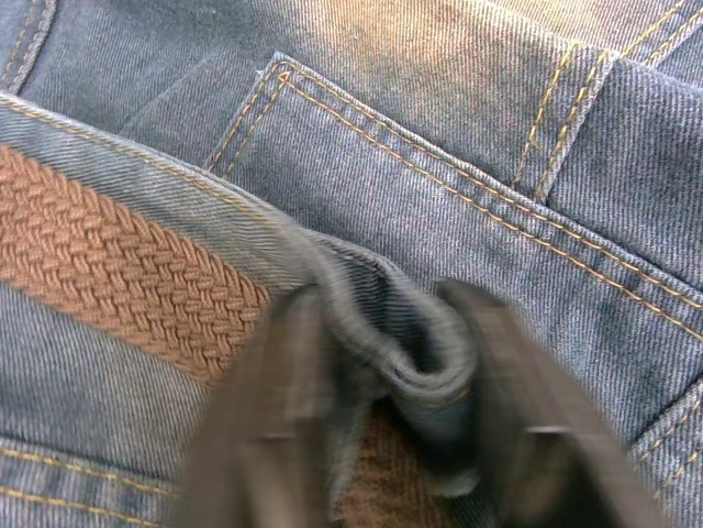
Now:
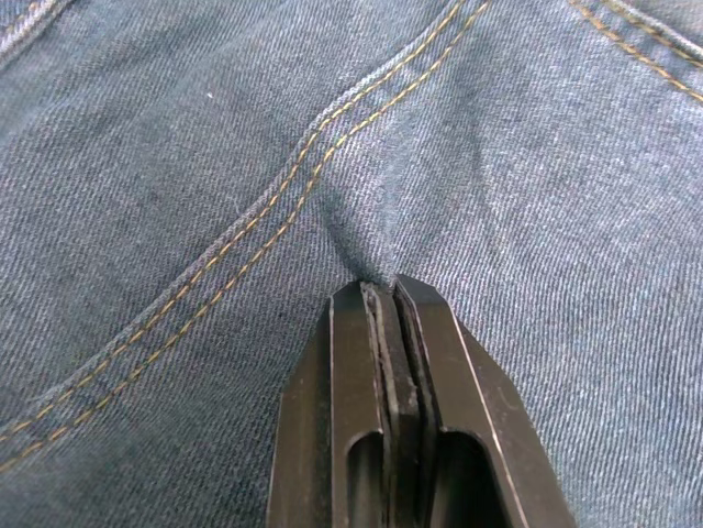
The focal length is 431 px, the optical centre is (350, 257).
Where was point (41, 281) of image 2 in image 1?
out of view
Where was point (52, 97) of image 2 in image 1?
out of view
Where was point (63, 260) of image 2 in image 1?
out of view
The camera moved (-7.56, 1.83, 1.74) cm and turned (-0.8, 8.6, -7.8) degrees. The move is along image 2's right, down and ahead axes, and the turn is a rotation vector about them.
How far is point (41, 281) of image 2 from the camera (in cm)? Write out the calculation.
Match in image 1: out of view, so can't triangulate
Depth ≈ 9.2 cm
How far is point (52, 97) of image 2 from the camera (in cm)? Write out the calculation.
Match in image 1: out of view, so can't triangulate
Depth ≈ 10.4 cm
